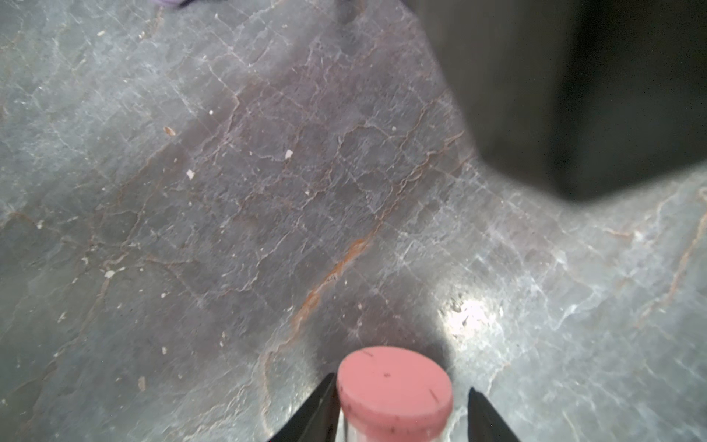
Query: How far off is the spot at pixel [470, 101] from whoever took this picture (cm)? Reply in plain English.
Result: The camera sees the spot at pixel [470, 101] at a depth of 9.8 cm.
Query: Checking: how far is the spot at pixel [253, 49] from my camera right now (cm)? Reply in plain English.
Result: In camera coordinates, the spot at pixel [253, 49] has a depth of 9.1 cm.
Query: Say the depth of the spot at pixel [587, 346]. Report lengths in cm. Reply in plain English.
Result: The image puts the spot at pixel [587, 346] at a depth of 10.7 cm.
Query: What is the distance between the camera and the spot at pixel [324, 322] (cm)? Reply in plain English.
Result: The spot at pixel [324, 322] appears at a camera distance of 10.6 cm.
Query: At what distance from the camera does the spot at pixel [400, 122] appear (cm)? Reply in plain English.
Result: The spot at pixel [400, 122] has a depth from the camera of 9.8 cm.
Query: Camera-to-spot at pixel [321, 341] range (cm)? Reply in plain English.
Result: The camera is separated from the spot at pixel [321, 341] by 10.7 cm.
